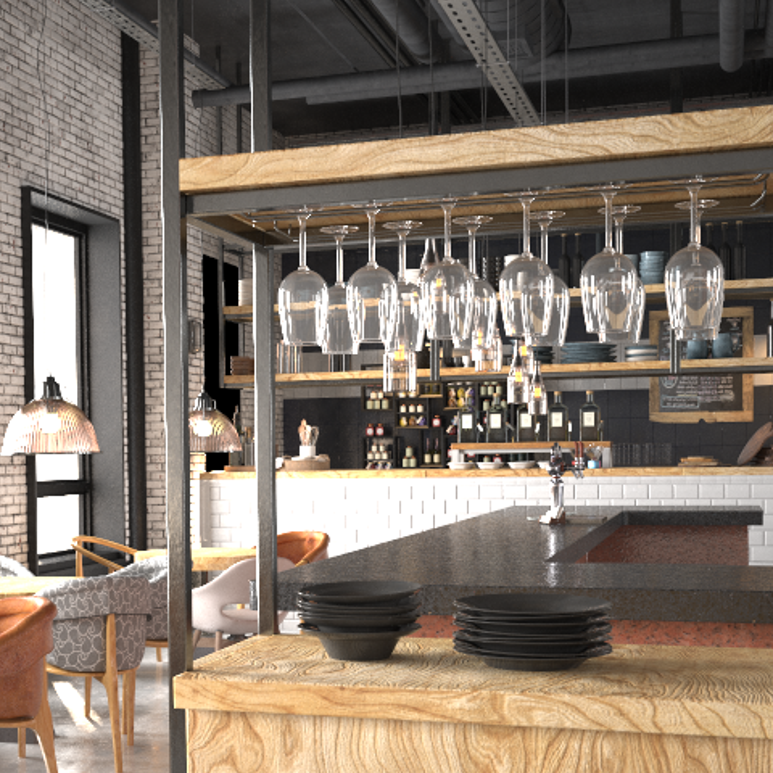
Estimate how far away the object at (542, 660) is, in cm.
281.6
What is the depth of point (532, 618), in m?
2.79
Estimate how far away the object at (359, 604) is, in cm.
295.4
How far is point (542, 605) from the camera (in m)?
2.79
